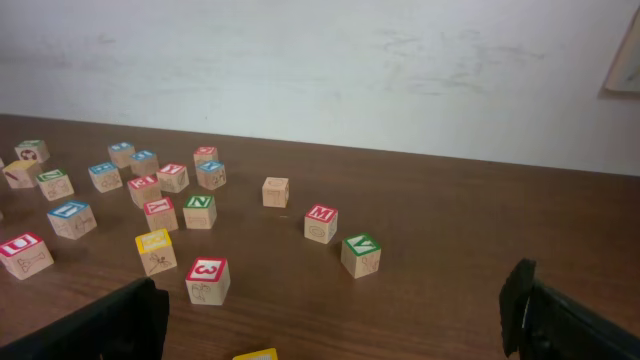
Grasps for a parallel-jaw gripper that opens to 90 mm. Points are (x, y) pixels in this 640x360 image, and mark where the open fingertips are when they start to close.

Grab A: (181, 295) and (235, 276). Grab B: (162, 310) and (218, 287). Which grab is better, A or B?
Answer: A

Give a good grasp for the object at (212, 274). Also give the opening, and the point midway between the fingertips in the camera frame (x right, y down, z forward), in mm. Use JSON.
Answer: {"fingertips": [[183, 286], [238, 289]], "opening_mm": 53, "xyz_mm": [-101, 103, 308]}

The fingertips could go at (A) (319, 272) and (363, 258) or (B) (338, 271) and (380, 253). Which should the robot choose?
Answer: B

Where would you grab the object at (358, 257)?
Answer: [[334, 249], [384, 277]]

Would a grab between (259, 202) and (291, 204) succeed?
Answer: Yes

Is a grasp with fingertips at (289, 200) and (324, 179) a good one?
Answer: No

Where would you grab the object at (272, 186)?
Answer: [[258, 196], [295, 200]]

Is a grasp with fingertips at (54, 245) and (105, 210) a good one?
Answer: Yes

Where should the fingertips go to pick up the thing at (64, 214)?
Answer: [[31, 233], [113, 211]]

